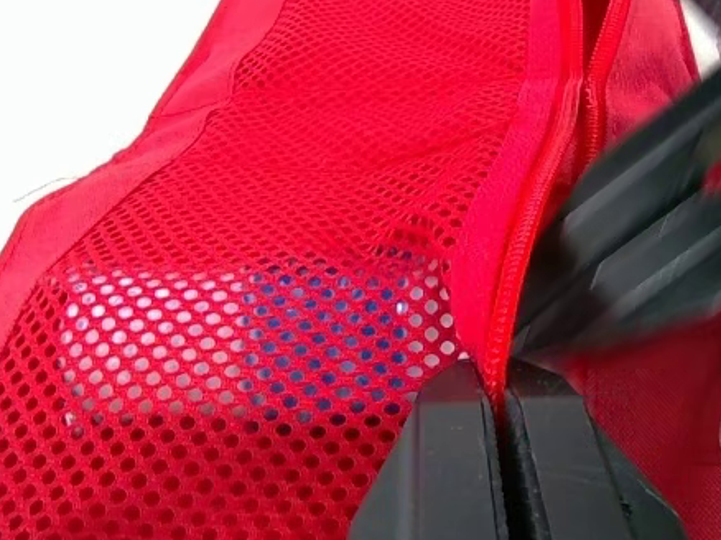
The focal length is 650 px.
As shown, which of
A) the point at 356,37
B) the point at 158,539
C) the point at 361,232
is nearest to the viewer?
the point at 158,539

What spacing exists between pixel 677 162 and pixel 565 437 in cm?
6.7

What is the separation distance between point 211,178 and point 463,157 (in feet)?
0.210

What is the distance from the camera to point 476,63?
0.575 ft

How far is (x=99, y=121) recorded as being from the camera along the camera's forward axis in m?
0.222

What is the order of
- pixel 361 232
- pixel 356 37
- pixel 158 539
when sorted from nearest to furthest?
pixel 158 539 < pixel 361 232 < pixel 356 37

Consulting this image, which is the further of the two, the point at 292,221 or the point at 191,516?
the point at 292,221

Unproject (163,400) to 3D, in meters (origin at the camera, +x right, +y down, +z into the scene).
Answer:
(-0.035, 0.024, 0.119)

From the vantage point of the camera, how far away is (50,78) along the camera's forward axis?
0.846 feet

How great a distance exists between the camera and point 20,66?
0.271 meters

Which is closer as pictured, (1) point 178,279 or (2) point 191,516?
(2) point 191,516

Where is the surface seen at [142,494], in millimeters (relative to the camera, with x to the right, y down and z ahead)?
(-36, 37, 107)

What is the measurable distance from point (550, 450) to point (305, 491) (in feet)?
0.169

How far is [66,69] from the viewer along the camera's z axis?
0.259 metres

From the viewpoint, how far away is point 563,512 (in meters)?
0.057

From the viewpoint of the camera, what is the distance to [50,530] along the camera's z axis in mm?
106

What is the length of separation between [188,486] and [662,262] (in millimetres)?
86

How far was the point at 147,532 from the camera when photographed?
0.343 ft

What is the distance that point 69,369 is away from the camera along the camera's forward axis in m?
0.129

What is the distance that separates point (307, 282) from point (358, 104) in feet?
0.225

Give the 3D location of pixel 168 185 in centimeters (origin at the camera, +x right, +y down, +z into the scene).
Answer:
(-4.7, -2.1, 16.9)

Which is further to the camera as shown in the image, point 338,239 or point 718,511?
point 338,239

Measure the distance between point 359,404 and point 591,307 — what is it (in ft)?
0.140
